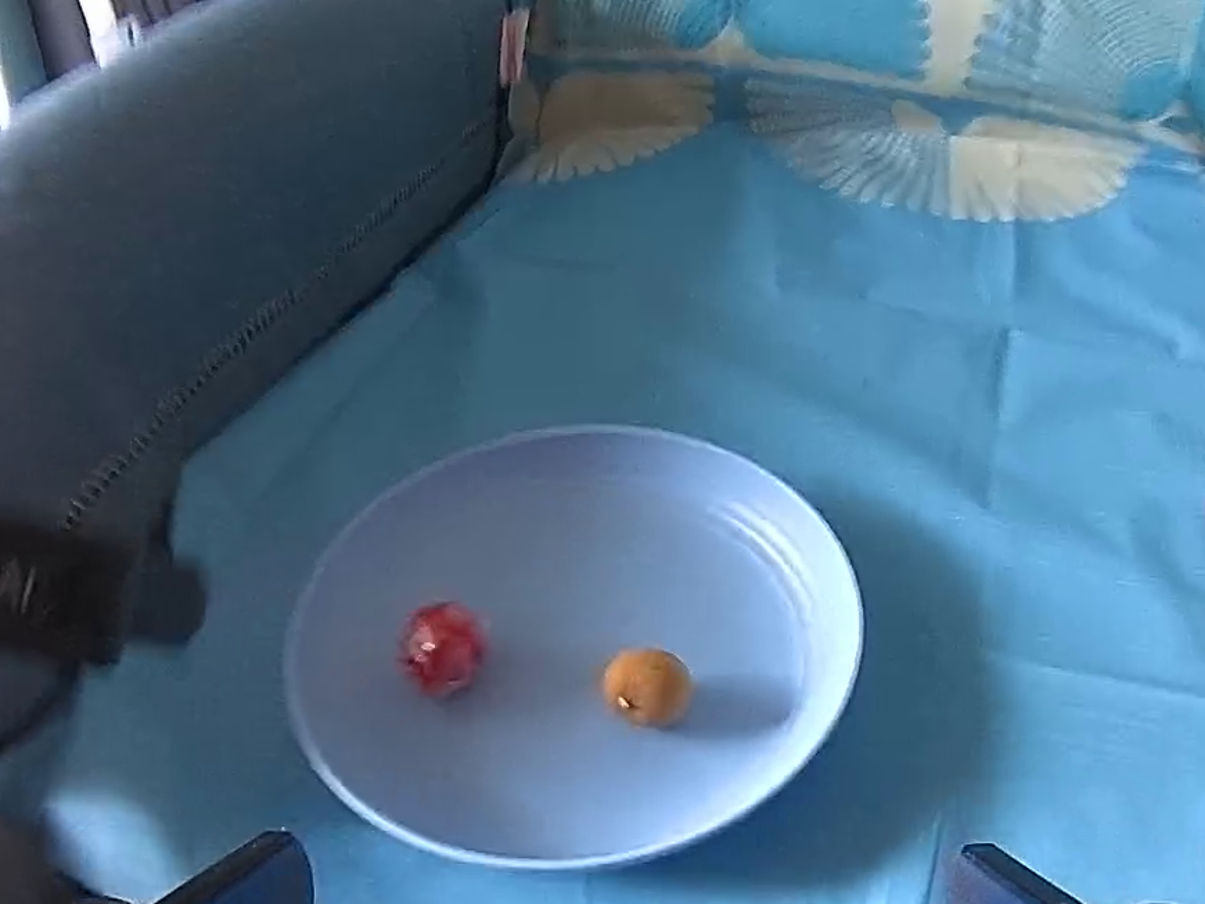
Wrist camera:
the light blue cloth at (1013, 413) to the pale blue plate at (589, 544) straight line ... 8.0 inches.
the pale blue plate at (589, 544) est. width ... 7.6 inches.
